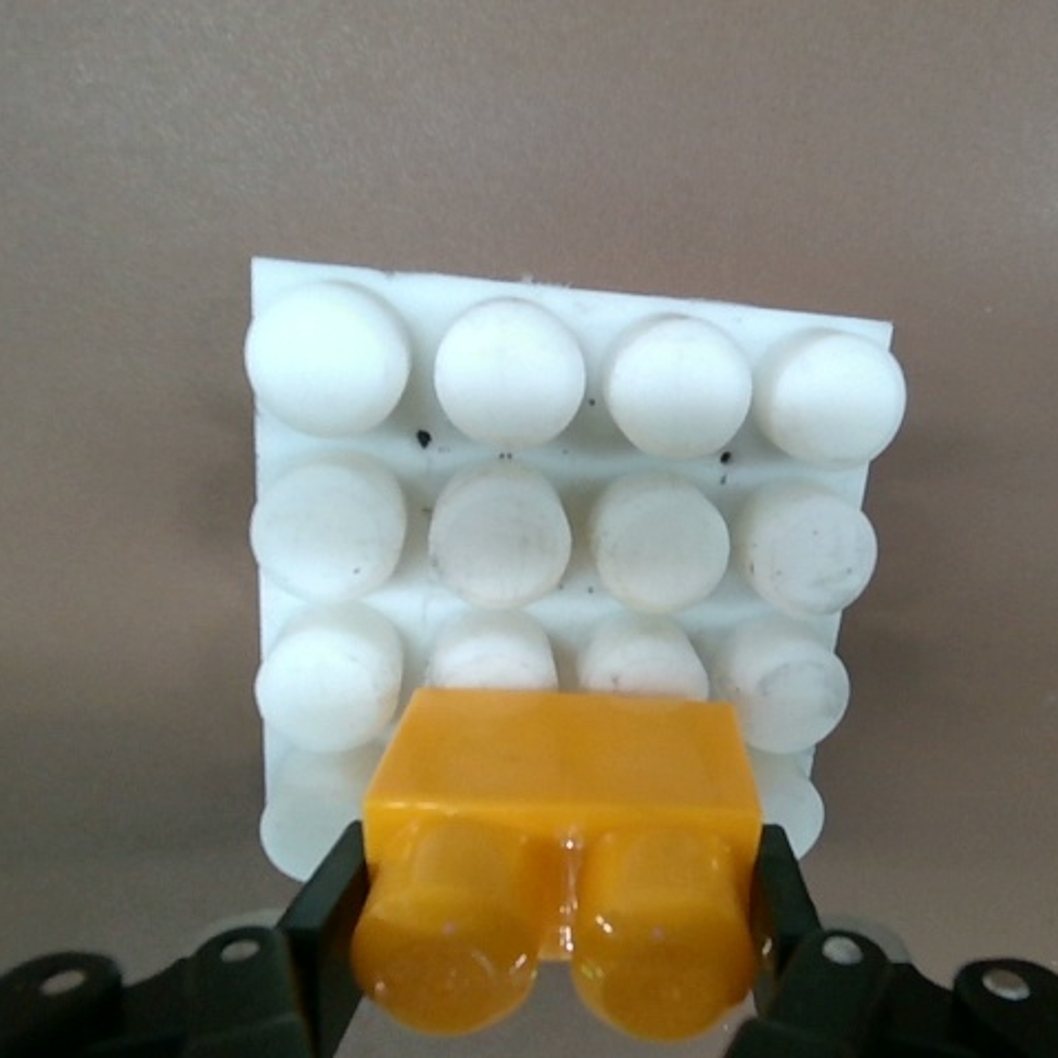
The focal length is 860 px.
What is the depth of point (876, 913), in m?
0.236
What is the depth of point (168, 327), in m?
0.163
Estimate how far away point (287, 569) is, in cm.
15.7
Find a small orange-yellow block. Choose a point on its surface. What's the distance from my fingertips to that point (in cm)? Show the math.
Where the fingertips would meet: pixel (566, 861), depth ≈ 16.4 cm
Small orange-yellow block: pixel (563, 849), depth ≈ 13.1 cm
Forward = object depth - fingertip depth = 13.1 - 16.4 = -3.3 cm
Right of the fingertips ≈ 0.2 cm
Down from the fingertips ≈ -1.4 cm
Total distance = √(forward² + right² + down²) = √((-3.3)² + 0.2² + (-1.4)²) = 3.6 cm
